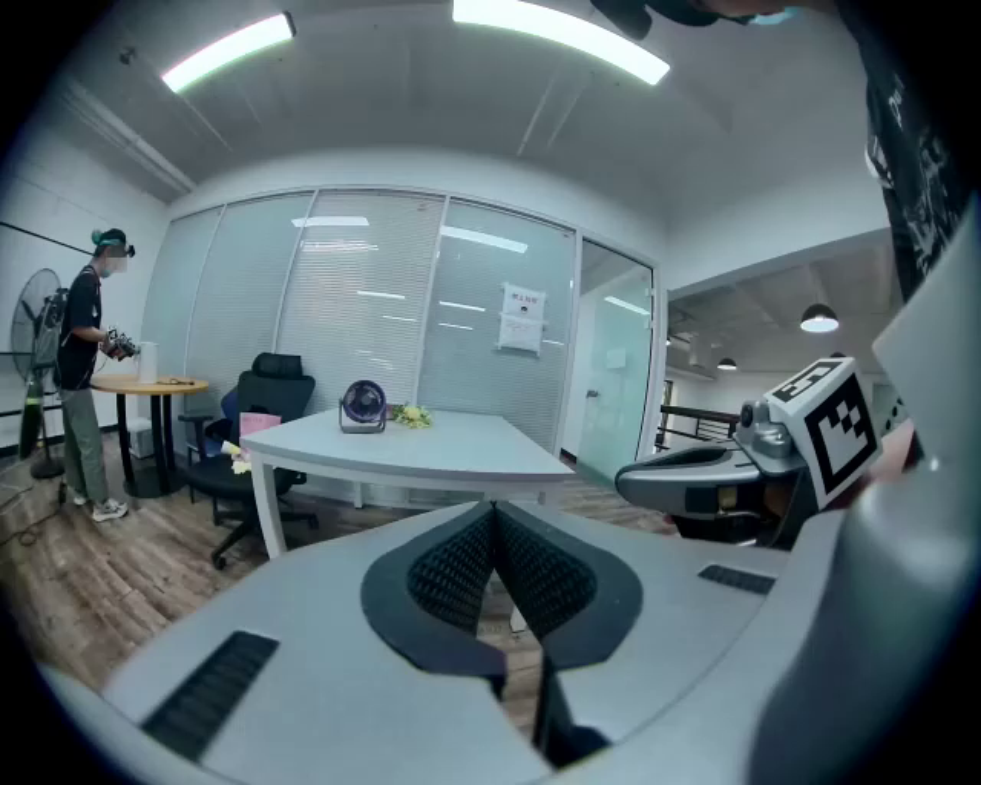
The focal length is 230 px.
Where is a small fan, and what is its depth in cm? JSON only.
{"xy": [364, 405], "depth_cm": 78.6}
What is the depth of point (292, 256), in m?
1.279
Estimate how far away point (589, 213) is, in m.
1.748
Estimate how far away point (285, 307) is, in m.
1.315
